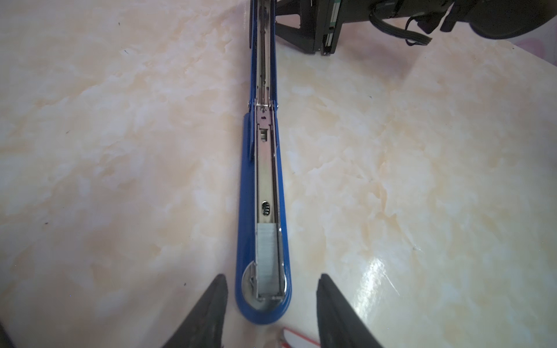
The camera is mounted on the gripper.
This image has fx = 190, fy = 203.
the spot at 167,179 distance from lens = 153 mm
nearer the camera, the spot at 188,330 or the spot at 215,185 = the spot at 188,330
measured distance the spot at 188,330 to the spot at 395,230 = 163 mm
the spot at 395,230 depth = 161 mm
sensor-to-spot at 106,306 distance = 115 mm
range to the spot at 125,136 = 163 mm
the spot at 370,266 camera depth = 146 mm
